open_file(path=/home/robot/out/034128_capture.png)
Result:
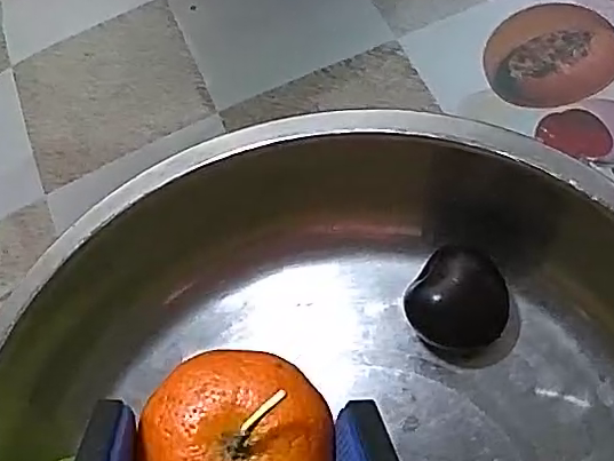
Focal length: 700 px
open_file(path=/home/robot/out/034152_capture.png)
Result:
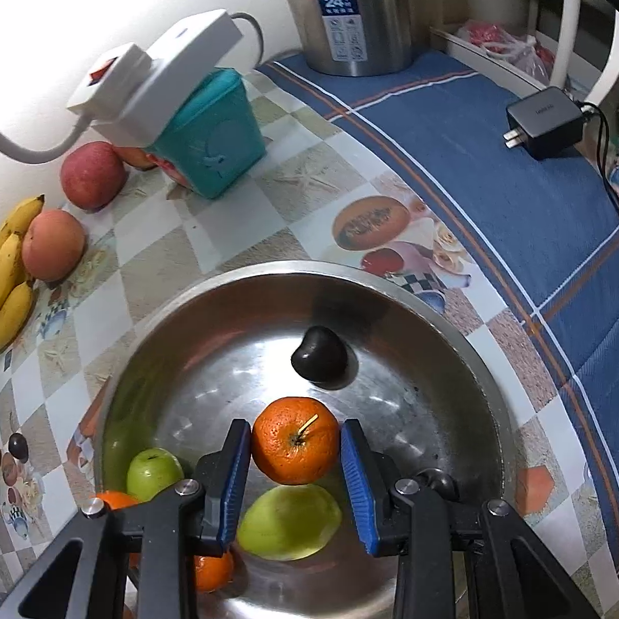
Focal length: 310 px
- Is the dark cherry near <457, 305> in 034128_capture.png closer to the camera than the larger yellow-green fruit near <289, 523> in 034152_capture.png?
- no
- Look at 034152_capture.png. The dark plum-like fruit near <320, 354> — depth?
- 16 centimetres
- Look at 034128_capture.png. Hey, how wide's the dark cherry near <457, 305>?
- 3 centimetres
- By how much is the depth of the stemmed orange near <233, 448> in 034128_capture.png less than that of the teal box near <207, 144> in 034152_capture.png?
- 7 centimetres
